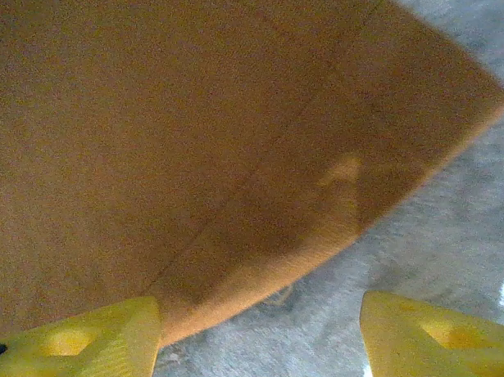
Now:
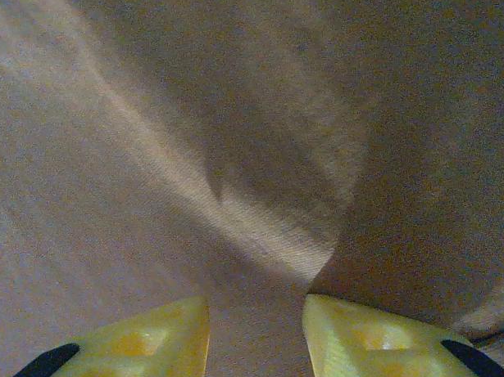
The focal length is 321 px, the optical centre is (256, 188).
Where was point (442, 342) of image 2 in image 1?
on the gripper
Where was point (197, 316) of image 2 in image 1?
on the gripper
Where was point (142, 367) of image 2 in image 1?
on the gripper
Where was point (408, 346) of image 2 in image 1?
on the gripper
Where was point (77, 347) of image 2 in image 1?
on the gripper
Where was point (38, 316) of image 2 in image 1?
out of view
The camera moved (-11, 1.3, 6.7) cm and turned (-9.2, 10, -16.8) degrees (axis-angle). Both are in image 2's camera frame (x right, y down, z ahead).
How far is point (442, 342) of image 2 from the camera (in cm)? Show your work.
In image 1: it moves with the camera, so can't triangulate
Depth by eye ≈ 6.2 cm
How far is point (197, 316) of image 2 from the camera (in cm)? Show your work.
In image 1: it moves with the camera, so can't triangulate
Depth by eye ≈ 8.0 cm
